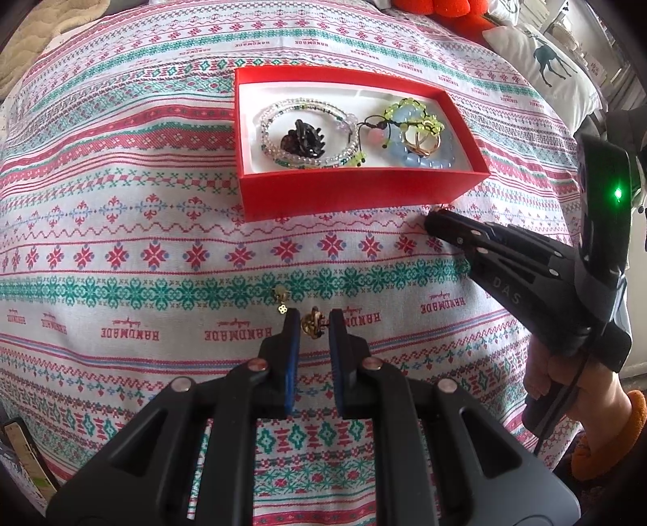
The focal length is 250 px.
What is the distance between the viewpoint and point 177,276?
5.38 inches

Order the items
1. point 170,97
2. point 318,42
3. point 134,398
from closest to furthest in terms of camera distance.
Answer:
point 134,398 → point 170,97 → point 318,42

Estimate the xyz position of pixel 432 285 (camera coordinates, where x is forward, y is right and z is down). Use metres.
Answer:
(0.166, 0.087, 0.022)

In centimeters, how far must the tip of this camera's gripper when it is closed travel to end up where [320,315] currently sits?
1.8

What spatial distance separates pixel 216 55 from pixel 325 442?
34.3 centimetres

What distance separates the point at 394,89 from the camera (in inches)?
6.51

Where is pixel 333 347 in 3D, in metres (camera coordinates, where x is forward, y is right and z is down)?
(0.093, 0.008, 0.036)

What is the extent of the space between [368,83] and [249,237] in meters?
0.15

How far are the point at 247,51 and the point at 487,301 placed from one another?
35.1 cm

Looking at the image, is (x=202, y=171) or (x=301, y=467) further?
(x=202, y=171)

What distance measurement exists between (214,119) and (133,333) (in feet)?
0.57

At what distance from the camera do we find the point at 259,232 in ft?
0.52

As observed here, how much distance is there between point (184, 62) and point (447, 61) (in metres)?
0.39

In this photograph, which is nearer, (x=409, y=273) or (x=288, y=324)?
(x=288, y=324)

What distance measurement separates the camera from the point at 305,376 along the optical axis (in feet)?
0.44

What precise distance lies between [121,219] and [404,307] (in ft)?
0.66

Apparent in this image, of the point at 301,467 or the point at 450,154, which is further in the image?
the point at 450,154

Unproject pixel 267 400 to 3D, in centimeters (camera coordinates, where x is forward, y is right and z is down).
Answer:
(6.7, -1.4, 4.5)

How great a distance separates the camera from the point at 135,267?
126 mm

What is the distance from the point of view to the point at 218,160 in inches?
6.66

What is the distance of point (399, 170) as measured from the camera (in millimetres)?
129

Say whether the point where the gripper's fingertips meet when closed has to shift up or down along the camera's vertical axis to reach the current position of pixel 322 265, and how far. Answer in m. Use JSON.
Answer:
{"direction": "up", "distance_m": 0.029}

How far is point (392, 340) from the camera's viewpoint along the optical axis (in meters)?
0.15

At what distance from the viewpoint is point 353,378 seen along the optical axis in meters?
0.07

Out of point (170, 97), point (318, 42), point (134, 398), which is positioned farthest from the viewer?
point (318, 42)

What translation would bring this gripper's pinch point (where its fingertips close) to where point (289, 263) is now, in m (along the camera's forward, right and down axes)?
(0.021, -0.014, -0.030)

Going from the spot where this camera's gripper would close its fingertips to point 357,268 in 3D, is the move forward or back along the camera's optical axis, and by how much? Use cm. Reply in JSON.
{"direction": "forward", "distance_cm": 3.1}
